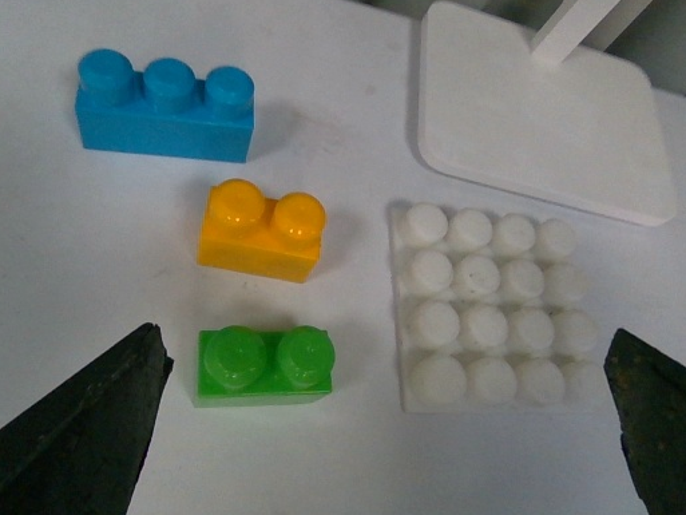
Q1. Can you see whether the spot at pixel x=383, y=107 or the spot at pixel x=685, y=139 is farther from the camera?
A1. the spot at pixel x=685, y=139

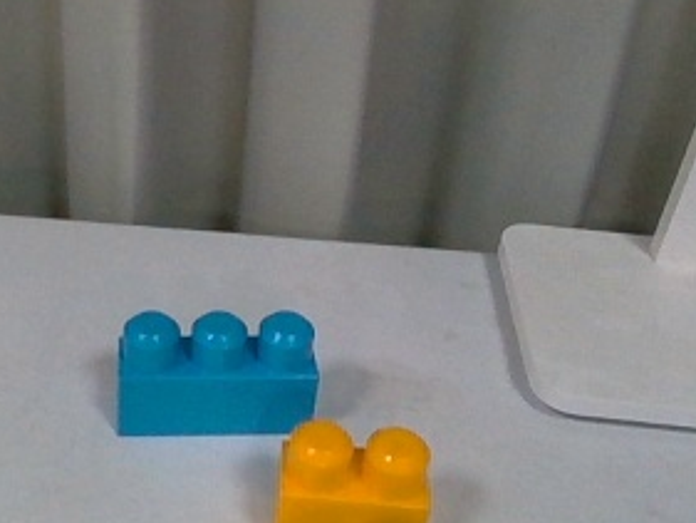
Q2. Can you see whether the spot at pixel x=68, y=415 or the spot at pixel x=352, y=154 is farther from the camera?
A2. the spot at pixel x=352, y=154

